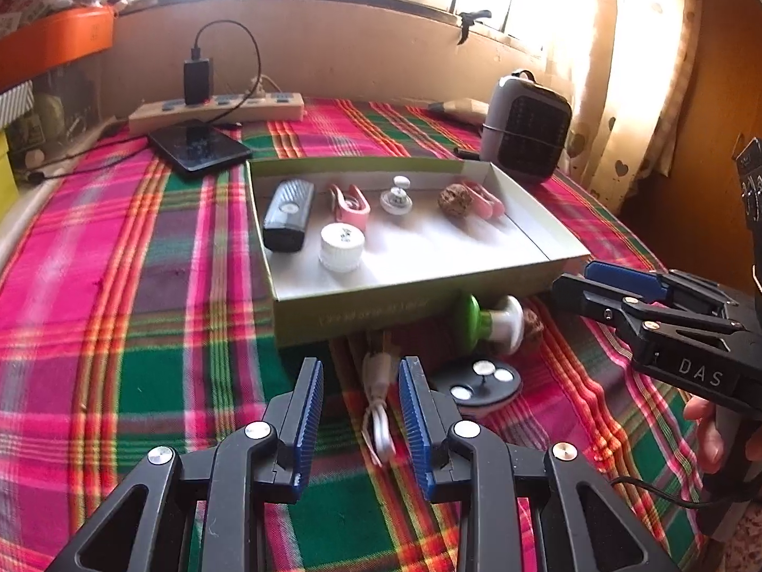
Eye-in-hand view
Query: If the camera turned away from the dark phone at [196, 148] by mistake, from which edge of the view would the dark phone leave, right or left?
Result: left
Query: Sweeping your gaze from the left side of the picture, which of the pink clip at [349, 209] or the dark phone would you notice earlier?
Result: the dark phone
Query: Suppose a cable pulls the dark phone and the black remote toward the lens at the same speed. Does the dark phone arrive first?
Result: no
